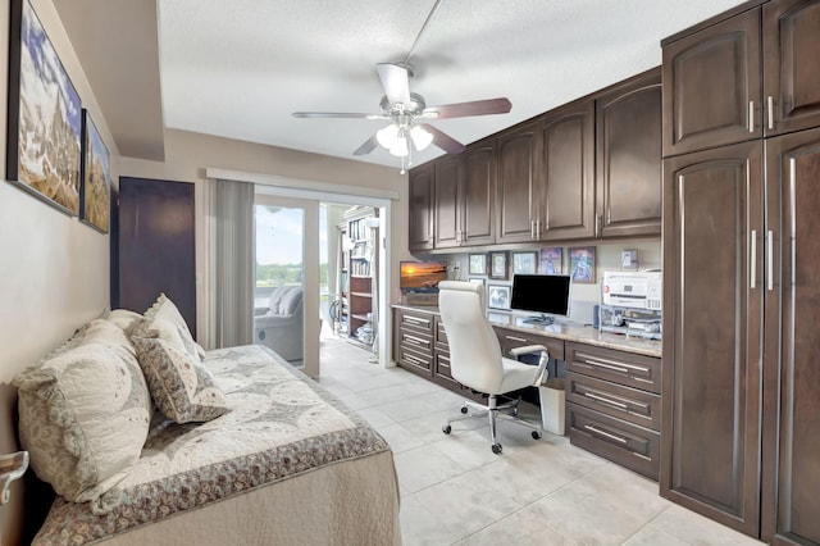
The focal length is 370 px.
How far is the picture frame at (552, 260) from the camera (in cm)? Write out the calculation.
Edge pixels: (551, 247), (550, 274)
Physical span ≈ 25.2 cm
Span in the image = √((551 - 550)² + (274 - 247)²) = 27 px
Distance from the camera = focal length · physical span / span in the image = 370 · 25.2 / 27 = 345.3 cm
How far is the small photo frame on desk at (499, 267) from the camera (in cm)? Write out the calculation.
Edge pixels: (498, 251), (498, 279)
Physical span ≈ 30.2 cm
Span in the image = 279 - 251 = 28 px
Distance from the camera = focal length · physical span / span in the image = 370 · 30.2 / 28 = 399.1 cm
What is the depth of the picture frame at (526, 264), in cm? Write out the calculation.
Edge pixels: (511, 262), (537, 262)
Physical span ≈ 24.9 cm
Span in the image = 537 - 511 = 26 px
Distance from the camera = focal length · physical span / span in the image = 370 · 24.9 / 26 = 354.3 cm
